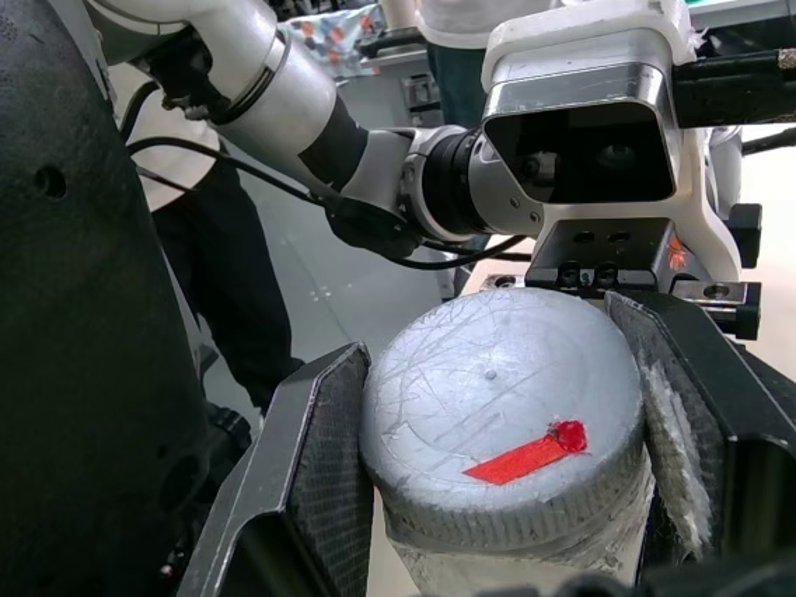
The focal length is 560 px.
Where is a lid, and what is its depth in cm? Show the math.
Position in the image: (498, 425)
Endpoints: (365, 419), (641, 419)
Apparent size = 641 - 365 = 276 px
Physical size ≈ 4.1 cm
Depth = focal length × physical size / apparent size = 560 × 4.1 / 276 = 8.3 cm
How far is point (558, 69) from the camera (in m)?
0.121
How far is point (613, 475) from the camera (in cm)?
7.3
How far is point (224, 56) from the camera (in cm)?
25.6
